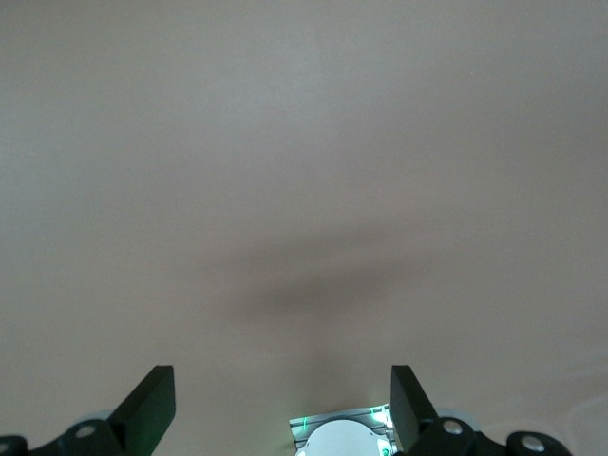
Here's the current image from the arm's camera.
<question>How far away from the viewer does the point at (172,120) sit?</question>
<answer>57.5 centimetres</answer>
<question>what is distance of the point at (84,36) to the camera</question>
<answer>54.6 centimetres</answer>
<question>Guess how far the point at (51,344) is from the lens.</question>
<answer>66.7 centimetres</answer>
